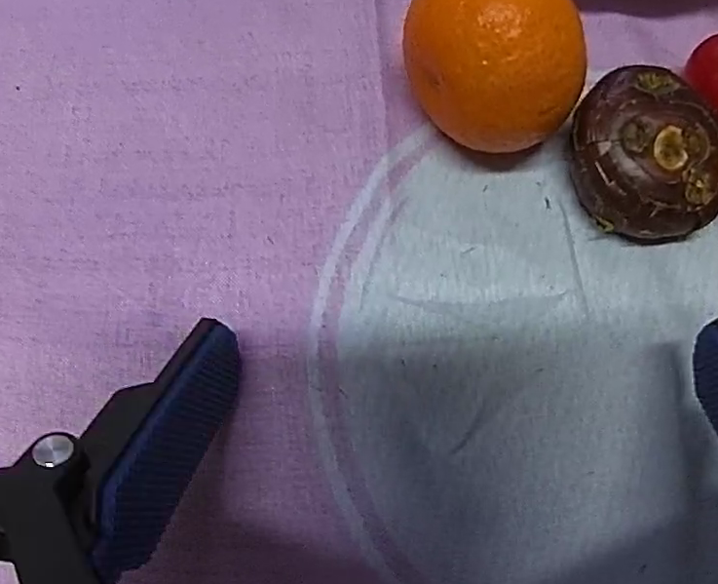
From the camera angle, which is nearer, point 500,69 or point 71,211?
point 500,69

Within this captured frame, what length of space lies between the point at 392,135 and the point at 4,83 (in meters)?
0.119

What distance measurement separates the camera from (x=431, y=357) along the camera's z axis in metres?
0.124

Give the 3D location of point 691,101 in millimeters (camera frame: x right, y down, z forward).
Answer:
(78, -43, 120)

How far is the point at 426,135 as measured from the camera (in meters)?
0.143

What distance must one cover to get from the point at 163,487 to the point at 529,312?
0.082m

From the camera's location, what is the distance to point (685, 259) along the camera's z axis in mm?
130

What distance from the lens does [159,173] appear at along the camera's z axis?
140 millimetres

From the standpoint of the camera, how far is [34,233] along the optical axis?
134mm

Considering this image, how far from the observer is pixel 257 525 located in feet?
0.367

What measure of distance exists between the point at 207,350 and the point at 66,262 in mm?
50

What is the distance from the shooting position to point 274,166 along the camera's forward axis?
141 mm

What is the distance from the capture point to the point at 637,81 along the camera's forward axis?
12.3 centimetres

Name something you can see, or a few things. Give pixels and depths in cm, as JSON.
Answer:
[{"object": "dark brown fruit", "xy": [650, 155], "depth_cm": 11.8}]

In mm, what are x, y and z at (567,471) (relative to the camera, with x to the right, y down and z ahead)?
(40, 38, 114)

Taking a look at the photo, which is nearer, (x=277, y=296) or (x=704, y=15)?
(x=277, y=296)

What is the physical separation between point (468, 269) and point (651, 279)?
0.144 feet
